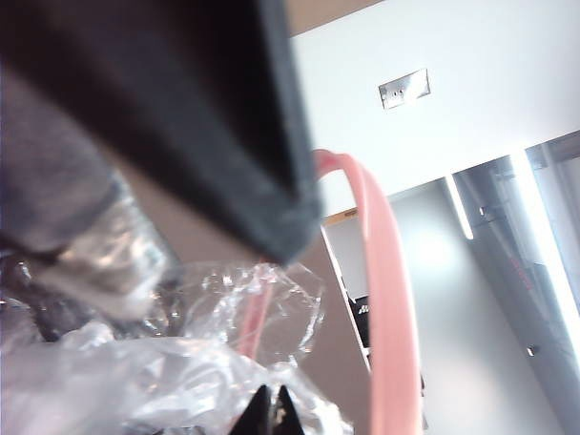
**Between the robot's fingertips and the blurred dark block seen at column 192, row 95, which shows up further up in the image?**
The blurred dark block seen at column 192, row 95.

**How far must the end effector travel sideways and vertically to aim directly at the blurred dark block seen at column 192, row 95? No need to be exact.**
Left by 0 centimeters and up by 7 centimeters.

